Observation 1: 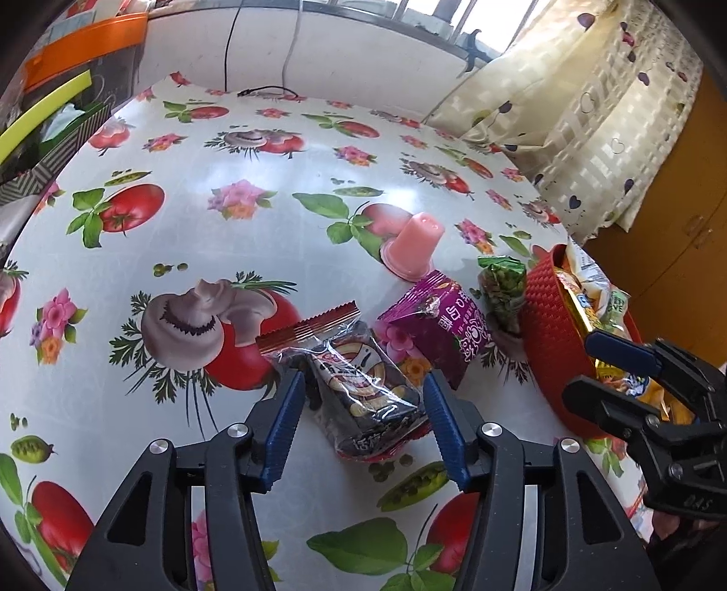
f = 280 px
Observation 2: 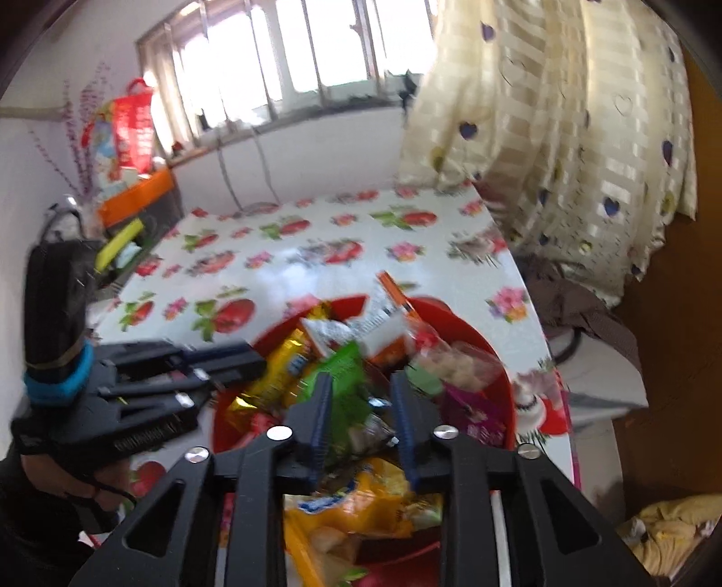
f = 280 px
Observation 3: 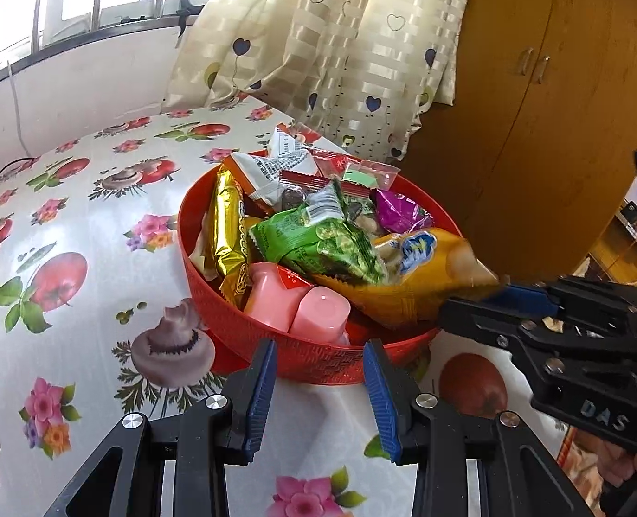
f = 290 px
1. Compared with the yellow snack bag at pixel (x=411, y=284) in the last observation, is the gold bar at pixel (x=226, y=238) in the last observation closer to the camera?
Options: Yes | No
No
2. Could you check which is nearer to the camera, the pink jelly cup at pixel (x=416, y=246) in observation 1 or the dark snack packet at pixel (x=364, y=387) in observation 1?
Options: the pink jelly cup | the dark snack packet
the dark snack packet
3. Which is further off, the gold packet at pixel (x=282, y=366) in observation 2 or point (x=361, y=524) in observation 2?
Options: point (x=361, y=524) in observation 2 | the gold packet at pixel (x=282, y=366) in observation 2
the gold packet at pixel (x=282, y=366) in observation 2
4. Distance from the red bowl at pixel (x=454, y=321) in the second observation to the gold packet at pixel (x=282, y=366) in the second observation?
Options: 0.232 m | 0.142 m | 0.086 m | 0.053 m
0.142 m
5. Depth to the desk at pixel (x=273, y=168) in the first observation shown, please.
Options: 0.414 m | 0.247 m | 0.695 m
0.247 m
